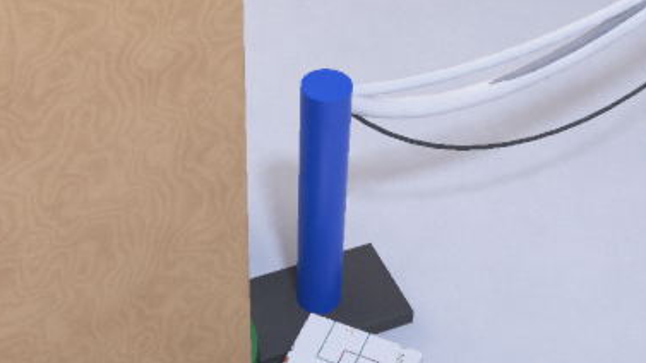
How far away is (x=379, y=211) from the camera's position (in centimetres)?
81.7

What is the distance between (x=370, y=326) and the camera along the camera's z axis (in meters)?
0.72

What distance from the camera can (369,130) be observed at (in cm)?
88.1

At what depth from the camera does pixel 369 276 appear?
2.467 ft

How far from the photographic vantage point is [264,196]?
2.707 feet

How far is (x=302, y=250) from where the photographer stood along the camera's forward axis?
694mm

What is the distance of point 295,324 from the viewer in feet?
2.36

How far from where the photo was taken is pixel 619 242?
0.80 m
